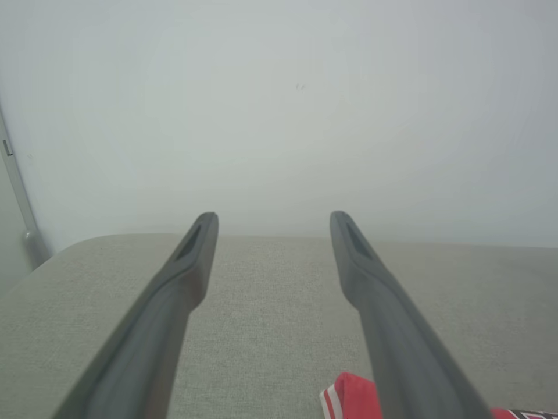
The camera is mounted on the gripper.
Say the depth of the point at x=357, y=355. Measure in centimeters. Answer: about 28.2 cm
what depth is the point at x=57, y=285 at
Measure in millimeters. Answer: about 379 mm
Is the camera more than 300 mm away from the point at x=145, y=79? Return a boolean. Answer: true
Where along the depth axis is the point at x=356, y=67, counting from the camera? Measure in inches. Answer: about 22.1 in
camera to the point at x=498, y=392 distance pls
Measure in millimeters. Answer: about 250 mm
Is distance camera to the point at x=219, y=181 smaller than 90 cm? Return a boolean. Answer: true
